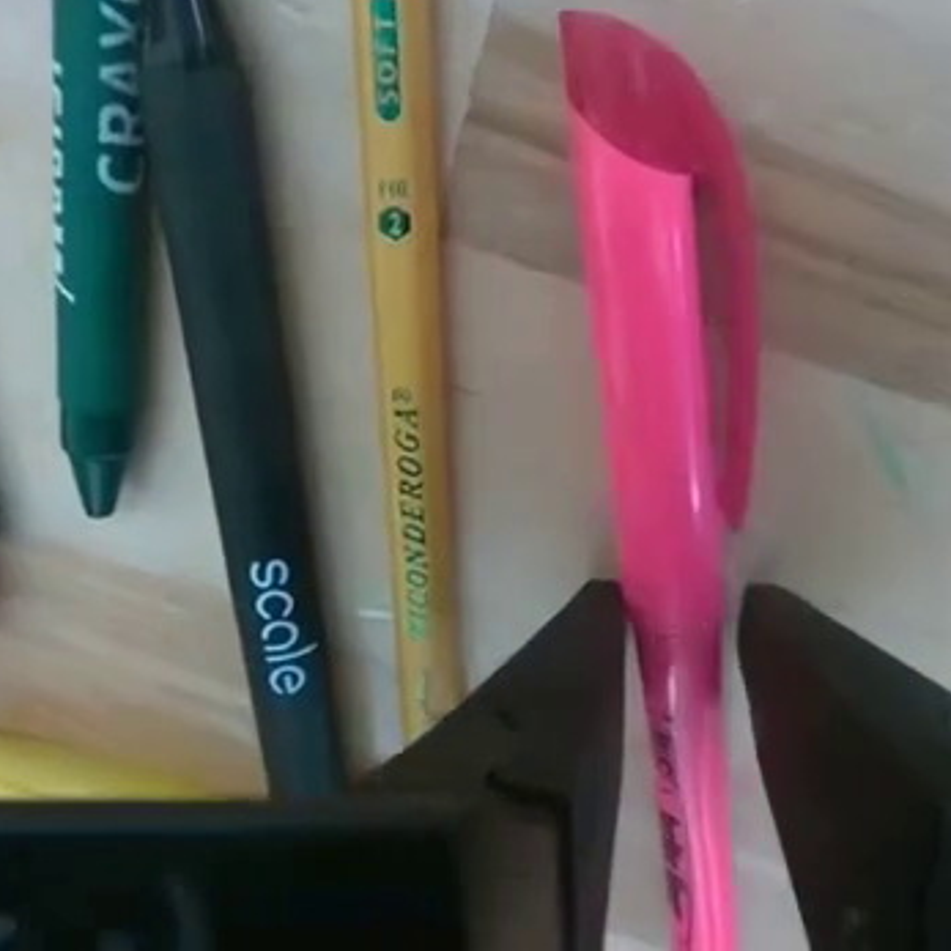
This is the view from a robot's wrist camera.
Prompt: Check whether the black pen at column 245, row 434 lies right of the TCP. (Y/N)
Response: N.

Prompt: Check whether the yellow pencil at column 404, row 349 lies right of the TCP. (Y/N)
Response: N.

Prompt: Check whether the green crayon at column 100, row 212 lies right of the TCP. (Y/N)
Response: N.

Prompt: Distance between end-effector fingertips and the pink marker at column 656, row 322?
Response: Around 0.040 metres.

